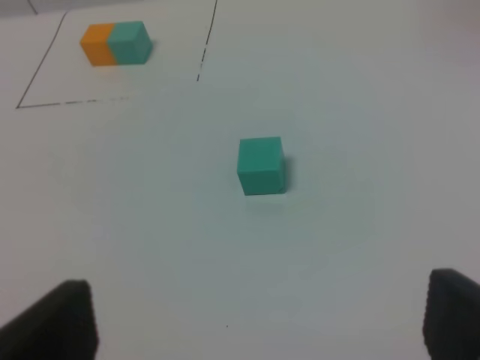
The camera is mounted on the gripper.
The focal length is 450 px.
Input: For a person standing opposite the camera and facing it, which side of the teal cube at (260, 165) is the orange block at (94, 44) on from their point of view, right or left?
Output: right
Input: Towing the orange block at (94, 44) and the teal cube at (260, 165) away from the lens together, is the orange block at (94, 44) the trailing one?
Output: no
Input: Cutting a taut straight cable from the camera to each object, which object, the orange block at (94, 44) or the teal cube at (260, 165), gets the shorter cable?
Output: the teal cube
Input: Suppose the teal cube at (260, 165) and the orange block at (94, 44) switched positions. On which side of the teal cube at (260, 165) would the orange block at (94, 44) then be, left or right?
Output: right
